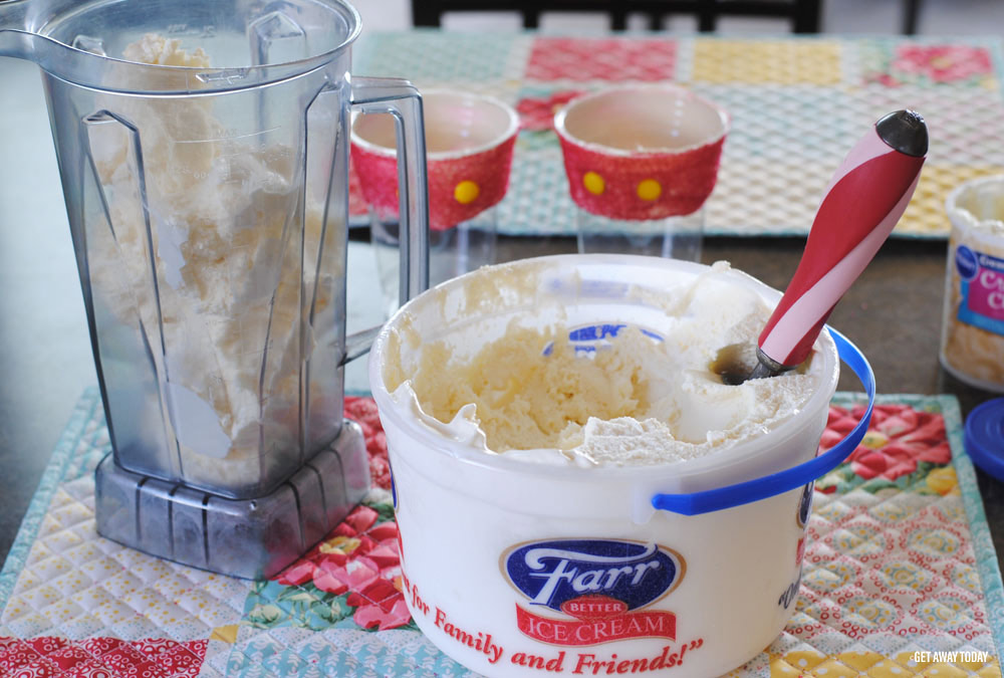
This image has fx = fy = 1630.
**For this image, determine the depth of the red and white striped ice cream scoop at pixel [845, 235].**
26.3 inches

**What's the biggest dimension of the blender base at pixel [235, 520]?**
5.2 inches

